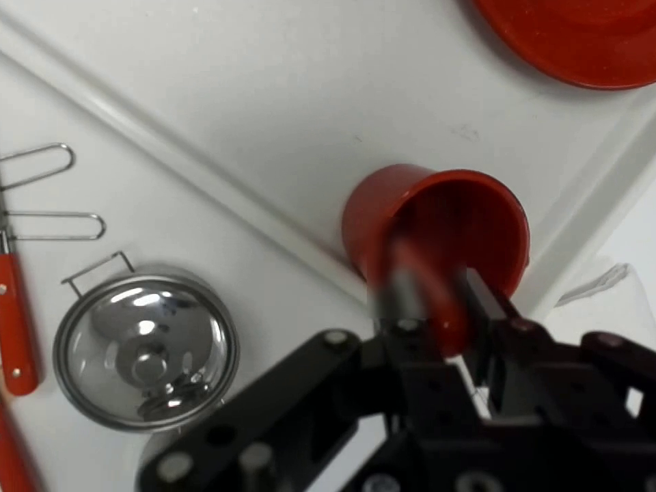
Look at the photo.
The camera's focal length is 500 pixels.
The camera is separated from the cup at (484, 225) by 11.3 inches.
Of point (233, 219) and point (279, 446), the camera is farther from point (233, 219).
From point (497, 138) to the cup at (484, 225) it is 3.1 inches.
